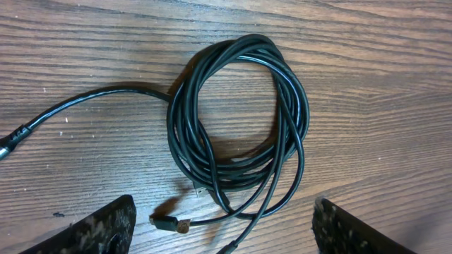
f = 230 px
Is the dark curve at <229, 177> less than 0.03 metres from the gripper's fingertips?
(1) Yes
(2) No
2

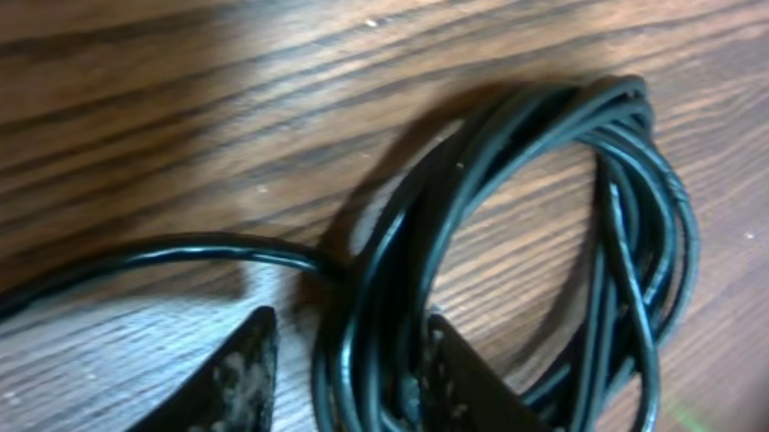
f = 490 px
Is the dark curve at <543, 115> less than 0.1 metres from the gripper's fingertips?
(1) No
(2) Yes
2

